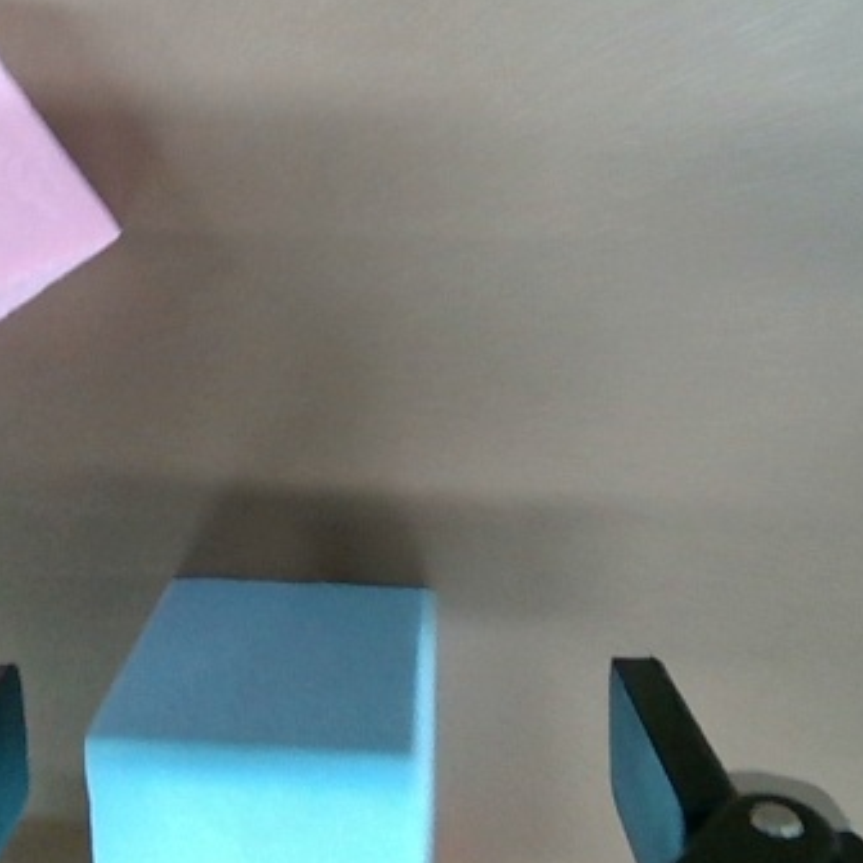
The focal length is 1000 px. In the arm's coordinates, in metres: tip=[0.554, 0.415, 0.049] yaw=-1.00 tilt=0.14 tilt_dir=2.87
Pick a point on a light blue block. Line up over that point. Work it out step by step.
Light blue block: pixel (270, 738)
Spot straight below the gripper: (358, 534)
Error right in the picture ≈ -0.009 m
Error up in the picture ≈ -0.010 m
Picture right, in the arm's axes = (cos(yaw), sin(yaw)) = (cos(-1.00), sin(-1.00)) = (0.540, -0.841)
Picture up, in the arm's axes = (-sin(yaw), cos(yaw)) = (0.841, 0.540)
Move = error right × picture right + error up × picture up = -0.009 × (0.540, -0.841) + (-0.010) × (0.841, 0.540) = (-0.013, 0.002) m
Goal = tip + move = (0.554, 0.415) + (-0.013, 0.002) = (0.541, 0.417) m
Distance to move = √((-0.013)² + 0.002²) = 0.013 m
Already lined up (within 0.02 m)? 0.013 < 0.02, so yes
